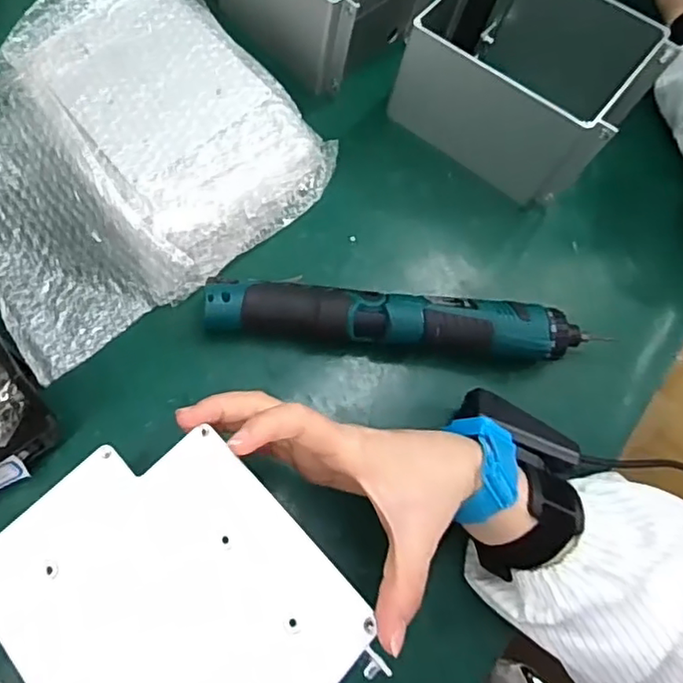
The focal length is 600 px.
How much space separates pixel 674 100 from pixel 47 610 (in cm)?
57.7

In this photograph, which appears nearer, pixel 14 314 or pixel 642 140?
pixel 14 314

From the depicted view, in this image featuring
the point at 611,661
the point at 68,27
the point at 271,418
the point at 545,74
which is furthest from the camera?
the point at 545,74

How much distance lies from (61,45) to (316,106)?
0.752 feet

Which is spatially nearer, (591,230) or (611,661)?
(611,661)

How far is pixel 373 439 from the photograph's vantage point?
32.0 cm

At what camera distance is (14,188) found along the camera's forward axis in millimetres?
400

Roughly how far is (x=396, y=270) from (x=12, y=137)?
12.08 inches

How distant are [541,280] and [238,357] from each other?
241mm

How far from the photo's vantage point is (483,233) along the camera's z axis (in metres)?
0.50

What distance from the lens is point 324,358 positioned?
1.435 ft

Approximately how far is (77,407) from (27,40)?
293mm

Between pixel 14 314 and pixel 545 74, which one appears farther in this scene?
pixel 545 74

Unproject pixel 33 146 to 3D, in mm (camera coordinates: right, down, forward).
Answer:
(-220, -138, 383)

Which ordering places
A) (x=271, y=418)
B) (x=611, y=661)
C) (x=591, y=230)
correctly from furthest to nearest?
(x=591, y=230) → (x=611, y=661) → (x=271, y=418)

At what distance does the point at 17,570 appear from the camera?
10.61 inches

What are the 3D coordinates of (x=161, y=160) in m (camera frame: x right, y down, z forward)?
(-0.125, -0.126, 0.388)

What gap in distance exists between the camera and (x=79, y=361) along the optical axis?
402mm

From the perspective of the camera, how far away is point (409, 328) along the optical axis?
0.42m

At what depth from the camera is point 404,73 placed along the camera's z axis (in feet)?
1.54

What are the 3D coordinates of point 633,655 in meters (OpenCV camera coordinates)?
(0.146, 0.157, 0.366)

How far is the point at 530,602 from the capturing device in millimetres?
376

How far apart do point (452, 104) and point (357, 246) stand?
13.9cm
